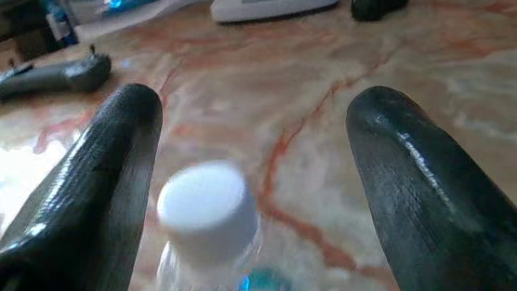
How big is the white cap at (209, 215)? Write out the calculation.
Real size ≈ 3.2 cm
Endpoints: (186, 168), (232, 259)
Apparent size = √((232 − 186)² + (259 − 168)²) = 102 px
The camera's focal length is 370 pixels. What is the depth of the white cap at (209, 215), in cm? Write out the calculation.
Depth = focal length × real size / apparent size = 370 × 3.2 / 102 = 11.6 cm
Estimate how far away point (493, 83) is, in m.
0.356
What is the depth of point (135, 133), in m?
0.081
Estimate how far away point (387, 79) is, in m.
0.401
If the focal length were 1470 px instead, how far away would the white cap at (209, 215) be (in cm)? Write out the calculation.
Depth = focal length × real size / apparent size = 1470 × 3.2 / 102 = 46.1 cm
